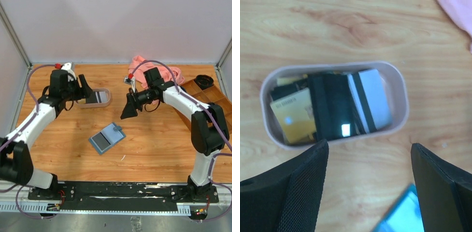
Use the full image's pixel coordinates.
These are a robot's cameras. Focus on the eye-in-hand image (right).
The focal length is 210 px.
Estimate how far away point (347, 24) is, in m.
0.322
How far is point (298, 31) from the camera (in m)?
0.296
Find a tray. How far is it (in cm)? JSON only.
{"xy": [402, 101], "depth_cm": 30.7}
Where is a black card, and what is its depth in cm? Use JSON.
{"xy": [331, 106], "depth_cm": 27.2}
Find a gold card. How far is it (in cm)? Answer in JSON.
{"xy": [293, 116], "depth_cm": 26.4}
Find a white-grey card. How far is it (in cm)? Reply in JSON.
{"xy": [372, 99], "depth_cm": 30.8}
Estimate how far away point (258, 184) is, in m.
0.072
